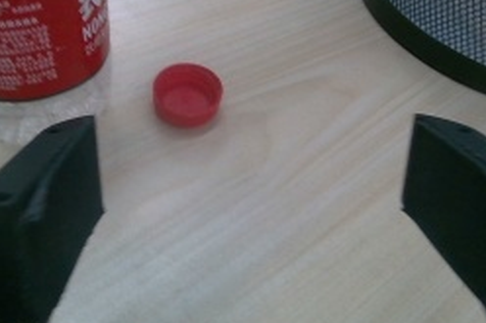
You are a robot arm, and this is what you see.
[request] Planning a pinch grasp: is the red cap narrower than the 0.6in finger gap?
[reply] no
[request] How far is the red cap from where the picture was taken, in inches? Use a full sentence.
[reply] Looking through the camera, the red cap is about 8.3in away.
